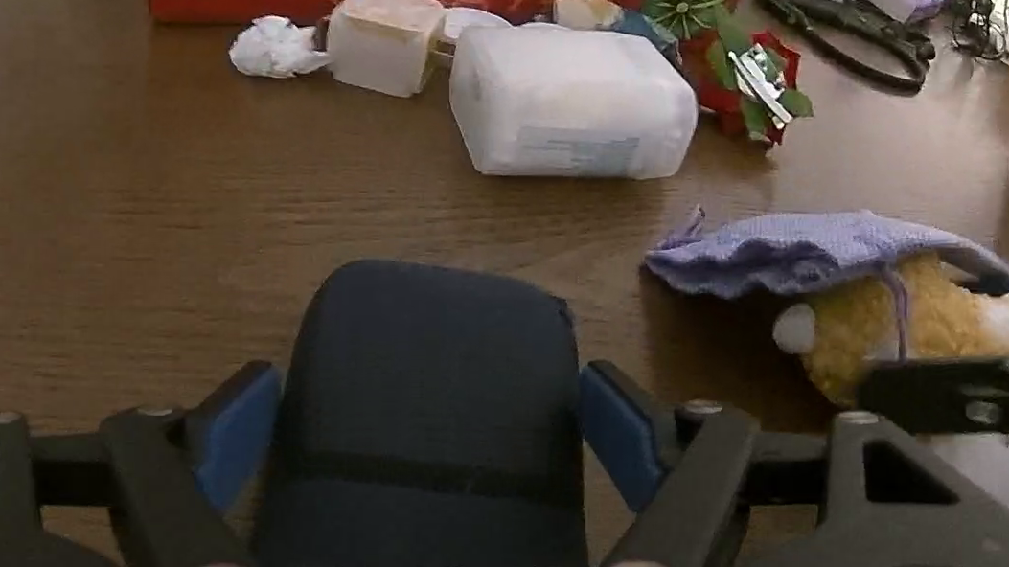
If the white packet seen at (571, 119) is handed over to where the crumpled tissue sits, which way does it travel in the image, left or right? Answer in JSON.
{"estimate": "left"}

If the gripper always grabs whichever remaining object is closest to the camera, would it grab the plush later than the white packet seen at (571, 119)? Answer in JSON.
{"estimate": "no"}

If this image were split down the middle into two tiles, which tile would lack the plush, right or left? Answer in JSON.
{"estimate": "left"}

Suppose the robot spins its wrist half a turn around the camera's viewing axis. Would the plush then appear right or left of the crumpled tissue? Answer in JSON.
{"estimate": "left"}

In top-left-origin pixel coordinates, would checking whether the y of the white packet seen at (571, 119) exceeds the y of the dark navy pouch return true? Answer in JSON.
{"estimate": "no"}

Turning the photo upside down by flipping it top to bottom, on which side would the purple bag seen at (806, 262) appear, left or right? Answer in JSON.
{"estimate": "right"}

